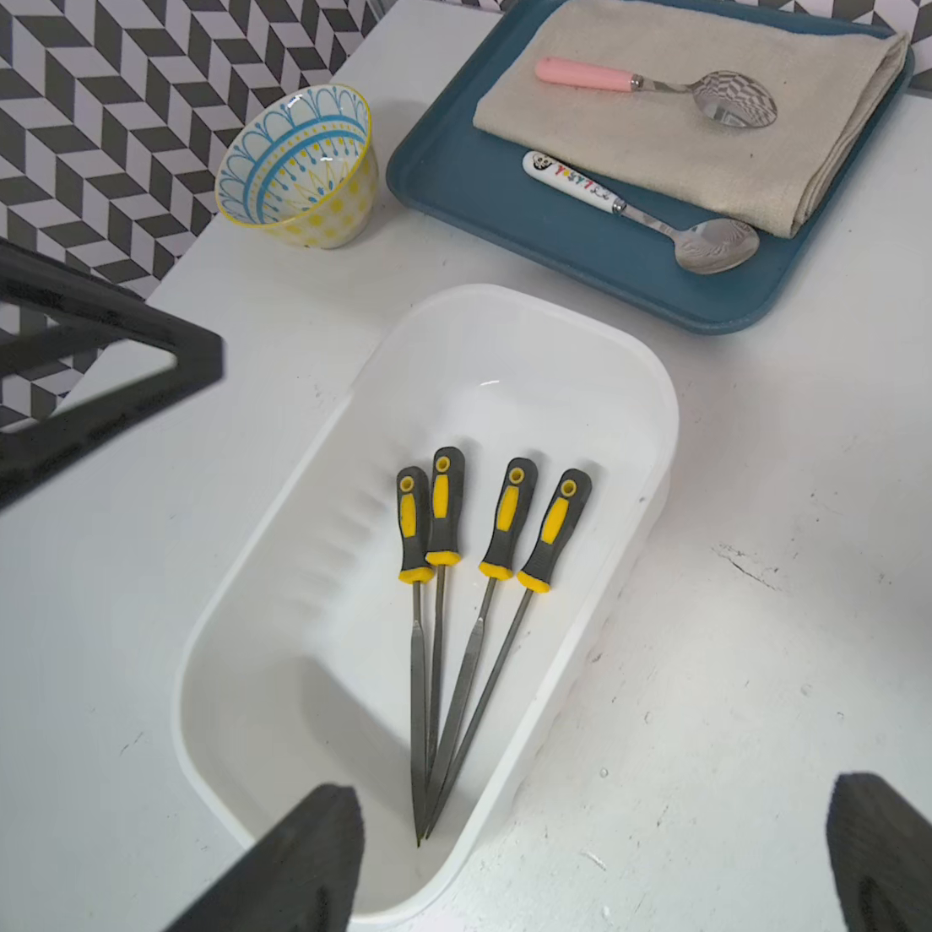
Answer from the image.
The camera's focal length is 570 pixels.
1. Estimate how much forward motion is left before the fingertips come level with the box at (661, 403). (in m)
0.169m
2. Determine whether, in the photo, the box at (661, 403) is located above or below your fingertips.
above
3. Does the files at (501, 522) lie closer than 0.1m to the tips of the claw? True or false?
false
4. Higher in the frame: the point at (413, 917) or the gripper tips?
the gripper tips
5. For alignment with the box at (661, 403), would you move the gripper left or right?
right
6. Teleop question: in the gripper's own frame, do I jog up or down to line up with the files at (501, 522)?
down
